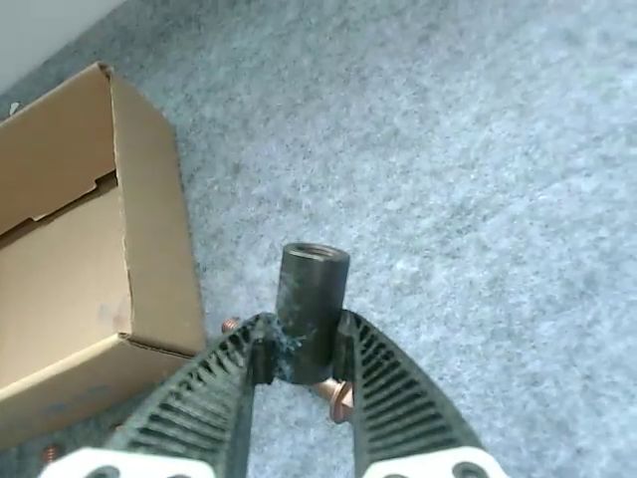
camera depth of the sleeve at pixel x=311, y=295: 4.3 inches
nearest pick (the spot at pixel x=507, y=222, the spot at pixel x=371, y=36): the spot at pixel x=507, y=222
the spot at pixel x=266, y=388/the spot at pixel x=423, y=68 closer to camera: the spot at pixel x=266, y=388
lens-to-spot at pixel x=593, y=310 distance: 5.9 inches
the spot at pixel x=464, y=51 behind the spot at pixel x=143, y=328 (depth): 1.7 inches
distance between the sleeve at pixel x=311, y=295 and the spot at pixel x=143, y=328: 3.4 inches
